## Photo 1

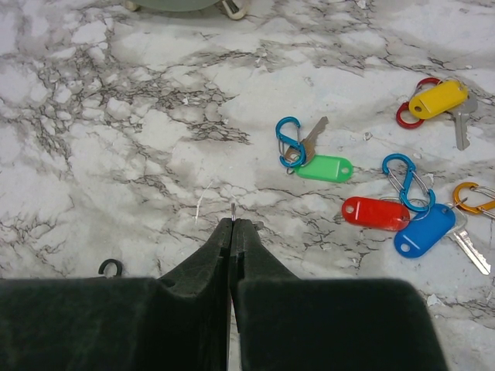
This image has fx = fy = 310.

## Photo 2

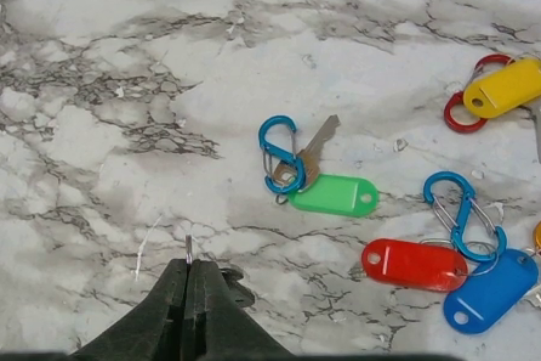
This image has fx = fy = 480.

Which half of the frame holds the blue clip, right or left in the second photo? right
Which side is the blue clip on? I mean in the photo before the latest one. right
